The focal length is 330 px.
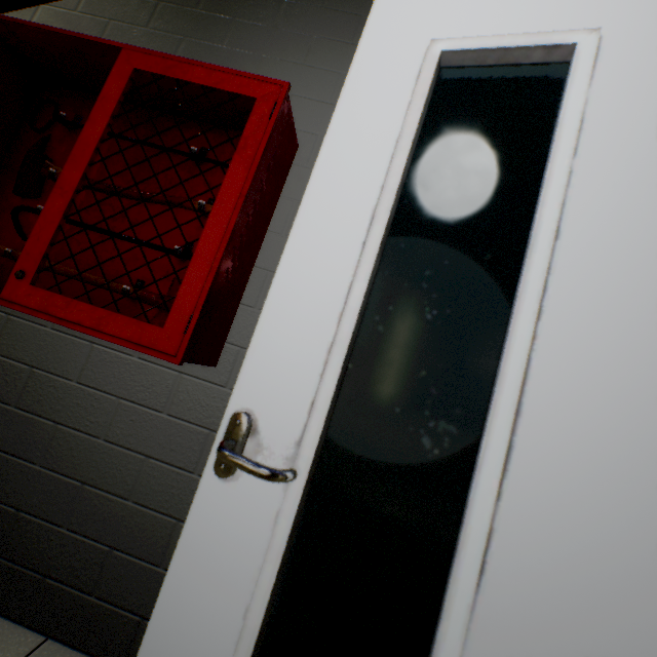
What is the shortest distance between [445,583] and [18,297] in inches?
55.0

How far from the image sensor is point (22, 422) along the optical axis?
1299 millimetres

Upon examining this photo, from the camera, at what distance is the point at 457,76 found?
72 centimetres

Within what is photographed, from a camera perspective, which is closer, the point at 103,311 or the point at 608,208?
the point at 608,208

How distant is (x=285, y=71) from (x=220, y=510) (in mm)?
1790

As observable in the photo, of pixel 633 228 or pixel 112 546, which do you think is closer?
pixel 633 228

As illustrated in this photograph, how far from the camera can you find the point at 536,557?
46 cm

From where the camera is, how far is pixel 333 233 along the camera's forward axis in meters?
0.69

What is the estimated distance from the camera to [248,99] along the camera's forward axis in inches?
46.0

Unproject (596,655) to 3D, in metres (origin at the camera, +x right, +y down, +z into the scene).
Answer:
(0.34, 0.42, 0.42)

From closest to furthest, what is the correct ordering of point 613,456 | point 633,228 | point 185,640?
point 613,456, point 633,228, point 185,640

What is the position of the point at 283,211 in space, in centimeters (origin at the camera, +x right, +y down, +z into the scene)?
(-19, -50, 140)

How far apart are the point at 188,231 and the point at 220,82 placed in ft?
1.83

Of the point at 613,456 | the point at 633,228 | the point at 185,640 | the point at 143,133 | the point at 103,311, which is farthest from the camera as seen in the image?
the point at 143,133

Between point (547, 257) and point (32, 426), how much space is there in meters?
1.78

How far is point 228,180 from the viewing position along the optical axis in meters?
1.10

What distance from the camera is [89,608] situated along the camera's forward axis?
117cm

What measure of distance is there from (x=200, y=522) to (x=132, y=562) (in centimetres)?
89

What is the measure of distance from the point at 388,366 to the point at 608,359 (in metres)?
0.33

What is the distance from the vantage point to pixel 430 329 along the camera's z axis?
60 centimetres

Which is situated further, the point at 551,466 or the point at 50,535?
the point at 50,535

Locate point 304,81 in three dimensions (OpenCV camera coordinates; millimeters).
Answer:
(-111, -1138, 1515)

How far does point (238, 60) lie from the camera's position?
61.1 inches
